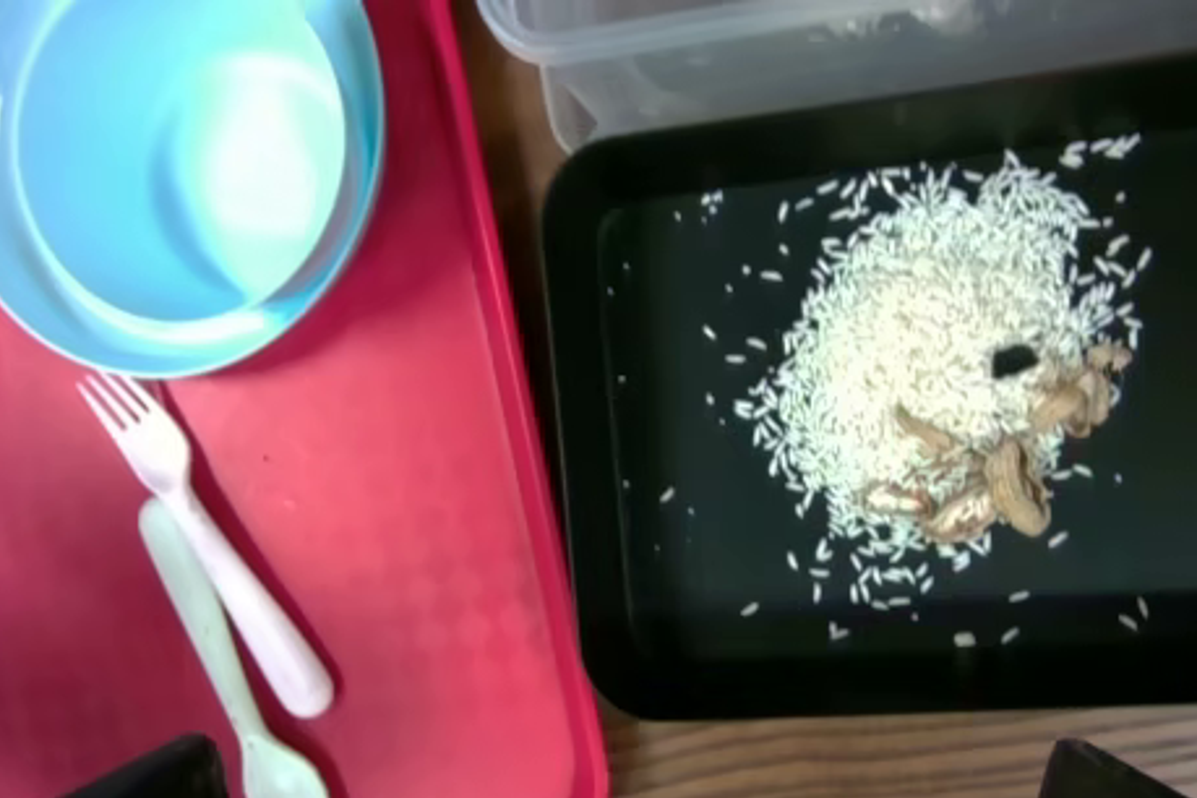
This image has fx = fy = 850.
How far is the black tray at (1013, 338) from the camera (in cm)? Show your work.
True size ≈ 19.1 cm
Edges: (1006, 81), (1025, 704)
Size in pixels = √((1025 - 1006)² + (704 - 81)²) = 623 px
Distance = focal length · true size / size in pixels = 850 · 19.1 / 623 = 26.1 cm
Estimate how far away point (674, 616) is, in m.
0.307
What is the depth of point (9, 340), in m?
0.347
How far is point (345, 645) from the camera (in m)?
0.330
